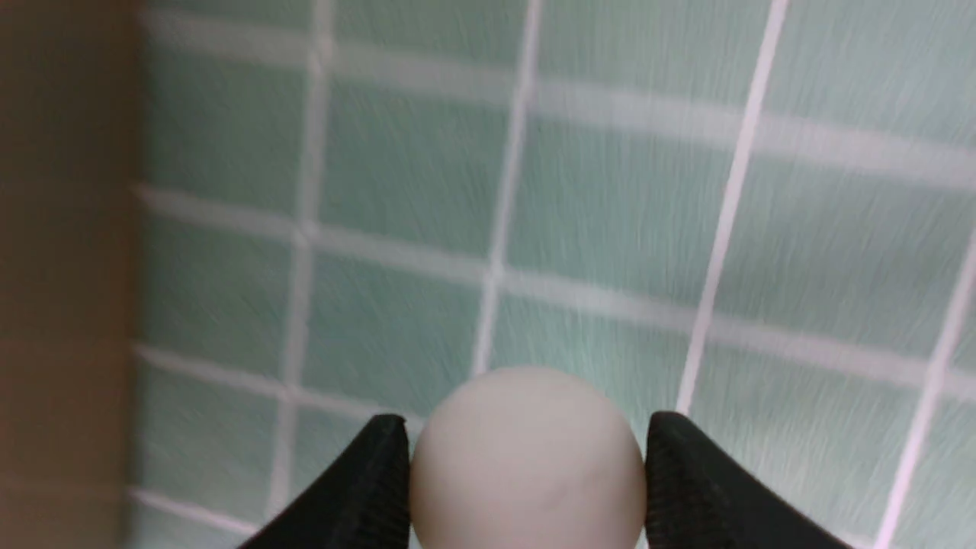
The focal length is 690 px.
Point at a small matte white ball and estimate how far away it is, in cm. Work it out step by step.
Location: (527, 470)
Endpoints: (413, 457), (641, 457)
Size in pixels = 641 - 413 = 228 px
Actual size: about 3.4 cm
Distance from the camera = focal length * actual size / size in pixels = 690 * 3.4 / 228 = 10.3 cm
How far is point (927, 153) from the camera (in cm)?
12.2
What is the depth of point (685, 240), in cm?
13.5
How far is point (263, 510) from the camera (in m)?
0.170
